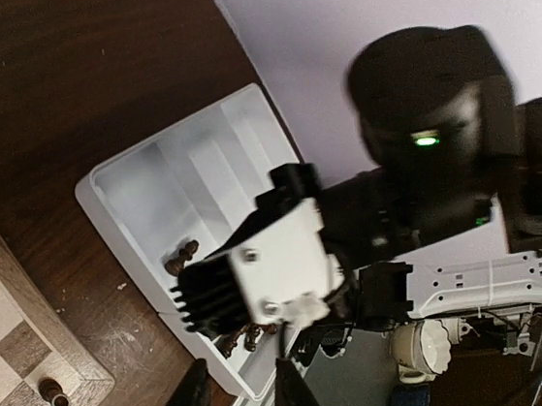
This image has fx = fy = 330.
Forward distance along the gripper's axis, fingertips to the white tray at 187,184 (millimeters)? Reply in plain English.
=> The approach-axis offset between the TCP and the white tray at 187,184 is 240mm.
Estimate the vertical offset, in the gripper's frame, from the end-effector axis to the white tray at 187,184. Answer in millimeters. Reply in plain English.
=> The TCP, moving up or down in the gripper's frame to center on the white tray at 187,184, needs to go 29mm down.
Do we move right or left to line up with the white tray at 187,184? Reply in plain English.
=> Relative to the end effector, the white tray at 187,184 falls on the left.
